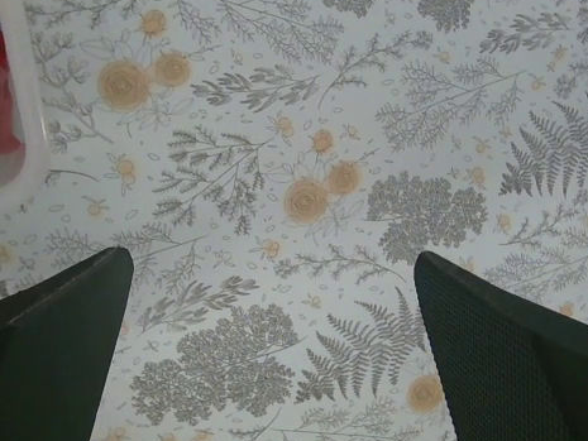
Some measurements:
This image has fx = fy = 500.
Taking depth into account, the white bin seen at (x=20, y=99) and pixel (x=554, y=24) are 49 cm apart.
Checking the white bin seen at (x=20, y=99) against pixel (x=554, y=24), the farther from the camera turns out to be pixel (x=554, y=24).
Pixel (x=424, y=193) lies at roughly 48 cm from the camera.
